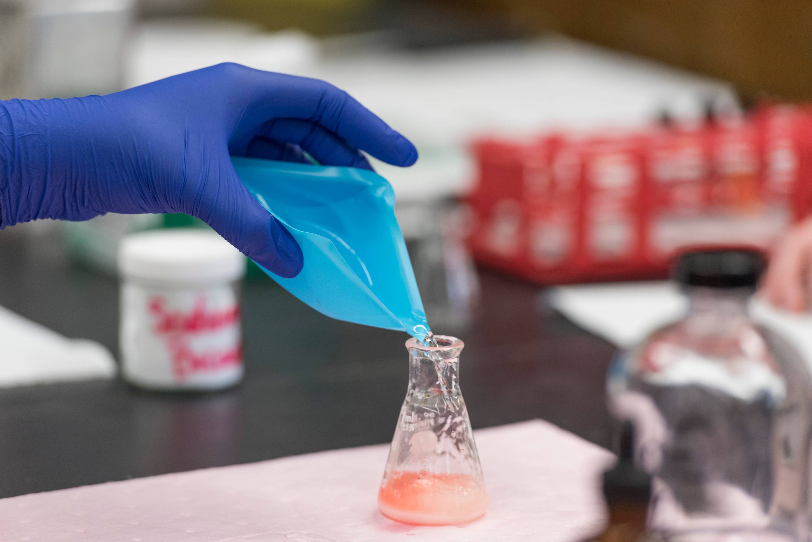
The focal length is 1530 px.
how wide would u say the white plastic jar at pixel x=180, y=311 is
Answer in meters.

0.063 meters

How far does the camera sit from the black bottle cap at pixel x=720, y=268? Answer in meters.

0.750 meters

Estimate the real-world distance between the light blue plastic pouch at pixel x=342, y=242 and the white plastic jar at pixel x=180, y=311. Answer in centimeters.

19.9 centimeters

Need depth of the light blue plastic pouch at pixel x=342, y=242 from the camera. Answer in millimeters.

638 millimeters

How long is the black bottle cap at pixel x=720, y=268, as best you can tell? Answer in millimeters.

45 millimeters

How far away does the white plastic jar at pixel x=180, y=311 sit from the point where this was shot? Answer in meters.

0.811 meters

